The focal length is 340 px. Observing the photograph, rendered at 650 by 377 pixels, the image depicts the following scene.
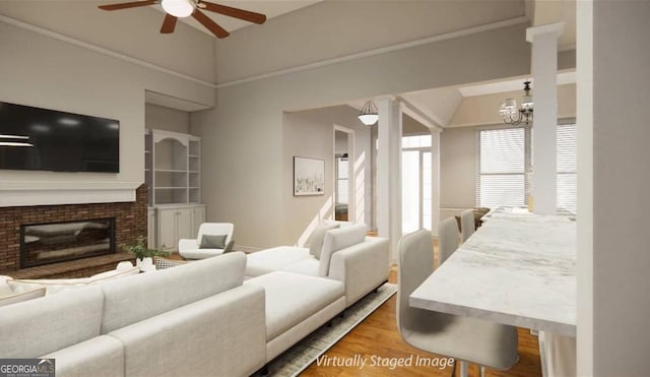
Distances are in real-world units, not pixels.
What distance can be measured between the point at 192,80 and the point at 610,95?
650cm

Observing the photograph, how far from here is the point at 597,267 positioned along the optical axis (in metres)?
0.47

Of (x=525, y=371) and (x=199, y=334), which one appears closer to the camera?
(x=199, y=334)

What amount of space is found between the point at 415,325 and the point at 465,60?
152 inches

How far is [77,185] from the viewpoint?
14.9 feet

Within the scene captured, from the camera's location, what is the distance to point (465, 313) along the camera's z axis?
0.75 metres

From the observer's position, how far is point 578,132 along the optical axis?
20.7 inches

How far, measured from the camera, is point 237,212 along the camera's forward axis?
20.8 feet

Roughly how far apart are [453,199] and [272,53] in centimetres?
487

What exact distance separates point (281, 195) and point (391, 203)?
1.92m

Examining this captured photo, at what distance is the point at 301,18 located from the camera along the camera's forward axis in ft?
17.5

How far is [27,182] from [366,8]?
4.80 metres

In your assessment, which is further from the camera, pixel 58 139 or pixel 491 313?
pixel 58 139

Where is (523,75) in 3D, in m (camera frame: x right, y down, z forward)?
(2.32, -1.32, 4.03)

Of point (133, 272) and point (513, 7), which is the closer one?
point (133, 272)

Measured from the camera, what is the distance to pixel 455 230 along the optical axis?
220 centimetres

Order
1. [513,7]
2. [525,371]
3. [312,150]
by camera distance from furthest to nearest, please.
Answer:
[312,150]
[513,7]
[525,371]

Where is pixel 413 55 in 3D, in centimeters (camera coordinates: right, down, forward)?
(121, -180, 467)

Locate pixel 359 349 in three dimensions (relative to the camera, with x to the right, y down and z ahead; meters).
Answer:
(0.25, 1.17, 2.51)

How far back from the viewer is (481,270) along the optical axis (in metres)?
1.01

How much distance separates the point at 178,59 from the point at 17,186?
302 cm

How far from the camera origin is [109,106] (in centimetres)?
491

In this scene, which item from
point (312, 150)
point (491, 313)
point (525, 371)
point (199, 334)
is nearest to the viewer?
point (491, 313)
